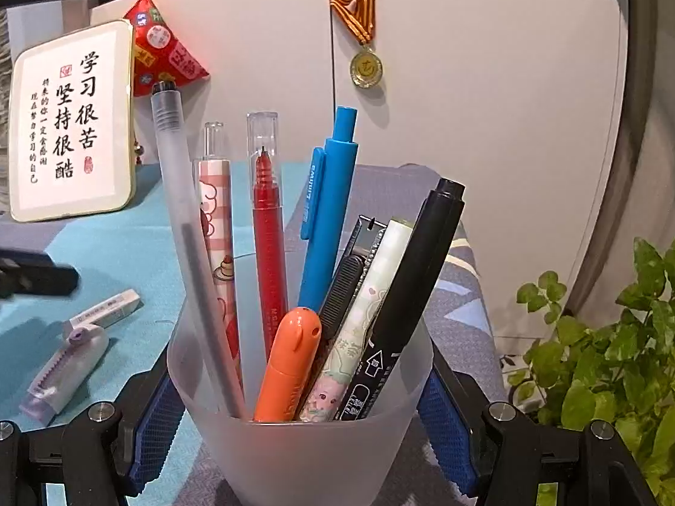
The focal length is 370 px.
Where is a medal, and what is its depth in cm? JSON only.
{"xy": [366, 65], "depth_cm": 54.3}
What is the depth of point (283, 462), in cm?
8.2
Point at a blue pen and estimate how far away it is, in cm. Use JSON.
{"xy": [332, 164], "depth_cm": 10.7}
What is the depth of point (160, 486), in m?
0.134
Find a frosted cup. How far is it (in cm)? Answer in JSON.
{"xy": [292, 472], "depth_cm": 8.5}
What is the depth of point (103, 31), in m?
0.360
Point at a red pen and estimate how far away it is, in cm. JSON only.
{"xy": [262, 126], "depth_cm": 11.4}
